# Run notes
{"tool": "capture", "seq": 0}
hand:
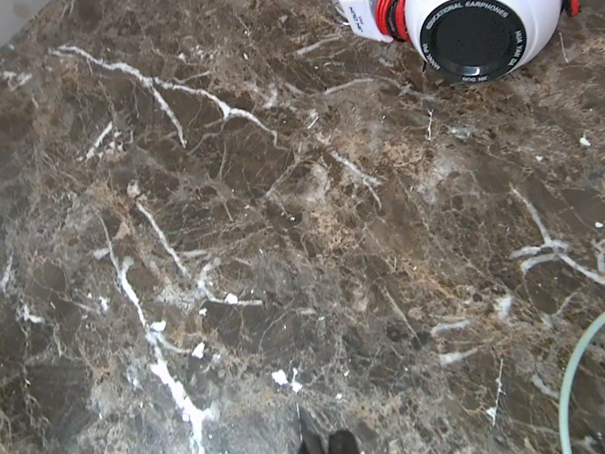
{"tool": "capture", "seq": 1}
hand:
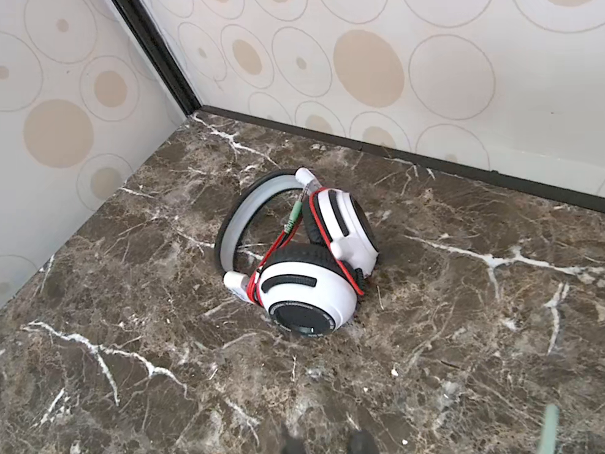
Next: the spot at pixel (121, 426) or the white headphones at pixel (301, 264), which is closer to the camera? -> The white headphones at pixel (301, 264).
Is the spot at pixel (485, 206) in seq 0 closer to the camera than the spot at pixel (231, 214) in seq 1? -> Yes.
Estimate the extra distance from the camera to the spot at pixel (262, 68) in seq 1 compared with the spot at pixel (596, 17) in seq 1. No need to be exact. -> 0.32 meters.
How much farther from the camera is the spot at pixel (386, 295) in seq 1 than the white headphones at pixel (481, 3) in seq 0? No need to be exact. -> 0.21 meters.
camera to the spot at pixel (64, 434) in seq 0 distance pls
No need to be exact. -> 0.30 meters.
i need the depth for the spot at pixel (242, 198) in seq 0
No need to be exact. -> 0.33 meters.
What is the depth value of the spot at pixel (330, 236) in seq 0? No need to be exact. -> 0.30 meters.
